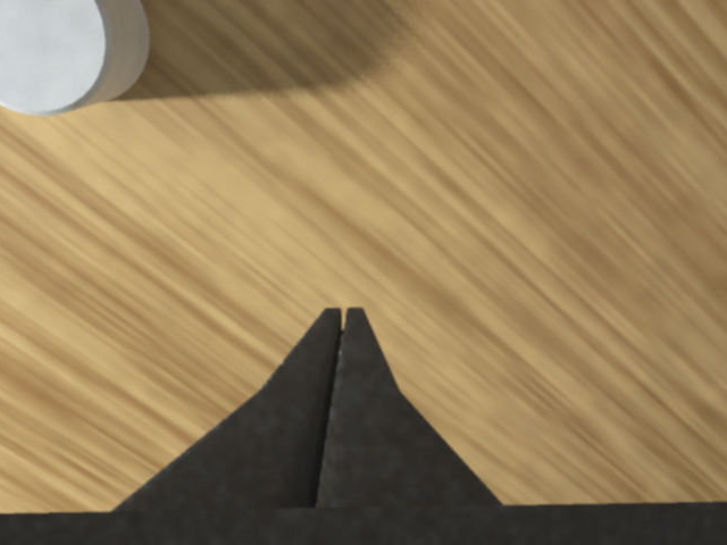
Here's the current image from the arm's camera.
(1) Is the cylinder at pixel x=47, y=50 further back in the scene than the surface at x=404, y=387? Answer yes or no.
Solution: no
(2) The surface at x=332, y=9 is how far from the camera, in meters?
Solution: 0.191 meters from the camera.
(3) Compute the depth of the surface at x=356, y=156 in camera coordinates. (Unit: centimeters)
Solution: The depth is 20.6 centimeters.
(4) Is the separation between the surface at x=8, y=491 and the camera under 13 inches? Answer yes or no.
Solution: yes
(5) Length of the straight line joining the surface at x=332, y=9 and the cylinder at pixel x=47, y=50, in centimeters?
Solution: Straight line: 7.8 centimeters.
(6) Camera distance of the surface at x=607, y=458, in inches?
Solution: Estimated at 9.8 inches.
